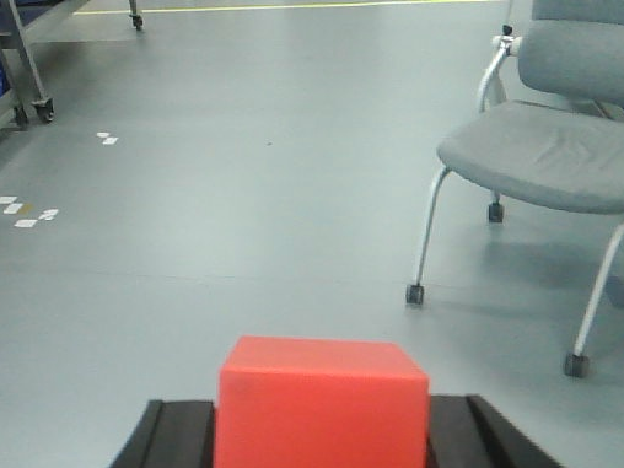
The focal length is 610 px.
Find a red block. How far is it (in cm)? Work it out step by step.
Position in the image: (322, 418)
Opposite edges: (216, 453), (424, 463)
Span in pixels = sqrt((424 - 216)^2 + (463 - 453)^2) = 208 px
Physical span: about 3.4 cm
Distance from the camera = focal length * physical span / span in pixels = 610 * 3.4 / 208 = 10.0 cm
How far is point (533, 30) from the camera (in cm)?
147.3
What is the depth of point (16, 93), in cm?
250.4
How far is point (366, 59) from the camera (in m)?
3.132
